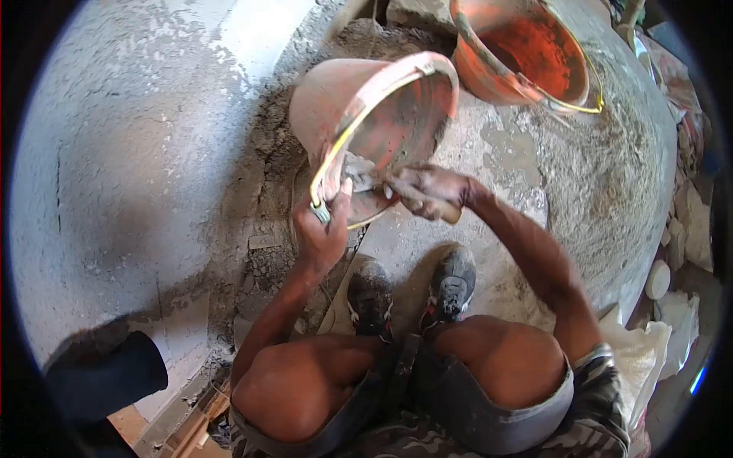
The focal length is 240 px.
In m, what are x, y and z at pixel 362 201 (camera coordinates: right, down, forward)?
(-0.015, -0.043, 0.397)

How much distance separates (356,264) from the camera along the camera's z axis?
0.540 metres

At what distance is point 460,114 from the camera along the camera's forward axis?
442 mm

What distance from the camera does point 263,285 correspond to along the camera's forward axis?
59.0cm

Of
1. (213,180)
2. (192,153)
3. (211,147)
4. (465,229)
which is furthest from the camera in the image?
(465,229)

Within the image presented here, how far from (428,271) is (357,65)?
1.449 ft

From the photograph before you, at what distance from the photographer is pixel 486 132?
0.445m

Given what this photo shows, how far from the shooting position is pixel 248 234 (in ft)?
1.767

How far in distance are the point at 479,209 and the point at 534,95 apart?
0.204m

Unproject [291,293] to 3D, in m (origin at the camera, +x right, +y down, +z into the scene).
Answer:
(-0.103, 0.086, 0.285)

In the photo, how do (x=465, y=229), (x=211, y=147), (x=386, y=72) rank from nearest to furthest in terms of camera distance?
1. (x=386, y=72)
2. (x=211, y=147)
3. (x=465, y=229)

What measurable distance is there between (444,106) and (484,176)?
18.0 centimetres

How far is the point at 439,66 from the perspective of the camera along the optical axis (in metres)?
0.248

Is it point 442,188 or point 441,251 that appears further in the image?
point 441,251

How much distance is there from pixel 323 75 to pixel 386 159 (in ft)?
0.723

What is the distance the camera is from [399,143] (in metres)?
0.461

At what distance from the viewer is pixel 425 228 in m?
0.503

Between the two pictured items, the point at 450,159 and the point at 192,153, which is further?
the point at 450,159

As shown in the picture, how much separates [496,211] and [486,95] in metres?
0.260

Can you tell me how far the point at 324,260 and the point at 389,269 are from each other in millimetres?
279

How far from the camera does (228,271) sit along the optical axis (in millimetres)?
542

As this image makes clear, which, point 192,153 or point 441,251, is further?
point 441,251

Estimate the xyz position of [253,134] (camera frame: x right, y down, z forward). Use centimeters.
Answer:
(-25.7, -20.1, 43.9)
